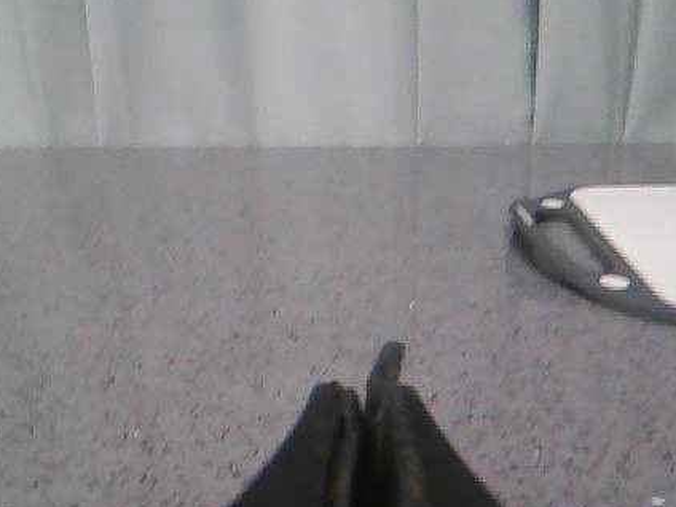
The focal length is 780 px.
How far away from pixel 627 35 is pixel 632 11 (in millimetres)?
22

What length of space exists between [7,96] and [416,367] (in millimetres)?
591

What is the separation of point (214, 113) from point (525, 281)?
43.7 cm

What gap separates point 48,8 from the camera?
0.75m

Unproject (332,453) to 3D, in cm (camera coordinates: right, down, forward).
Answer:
(-0.1, 2.5, 9.8)

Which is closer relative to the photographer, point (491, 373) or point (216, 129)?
point (491, 373)

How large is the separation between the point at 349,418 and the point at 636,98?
2.422 ft

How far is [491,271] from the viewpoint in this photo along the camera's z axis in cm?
46.2

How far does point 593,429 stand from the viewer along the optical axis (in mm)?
304

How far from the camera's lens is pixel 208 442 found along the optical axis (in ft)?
0.99

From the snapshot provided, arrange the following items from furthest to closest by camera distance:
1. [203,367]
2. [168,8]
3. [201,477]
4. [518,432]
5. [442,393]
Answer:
[168,8] → [203,367] → [442,393] → [518,432] → [201,477]

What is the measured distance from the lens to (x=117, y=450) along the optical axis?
0.30m

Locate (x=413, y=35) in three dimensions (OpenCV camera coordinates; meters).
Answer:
(0.072, -0.207, 0.746)

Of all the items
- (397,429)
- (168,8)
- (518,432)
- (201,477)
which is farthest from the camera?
(168,8)

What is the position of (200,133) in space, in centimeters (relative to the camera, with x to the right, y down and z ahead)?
(-13.7, -12.0, 79.0)

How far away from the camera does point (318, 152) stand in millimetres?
764

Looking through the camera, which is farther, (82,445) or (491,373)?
(491,373)

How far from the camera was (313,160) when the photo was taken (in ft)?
2.39

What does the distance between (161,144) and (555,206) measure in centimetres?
41.3

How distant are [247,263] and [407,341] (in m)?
0.14

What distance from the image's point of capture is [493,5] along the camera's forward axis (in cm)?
73.5

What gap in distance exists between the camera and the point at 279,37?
759mm
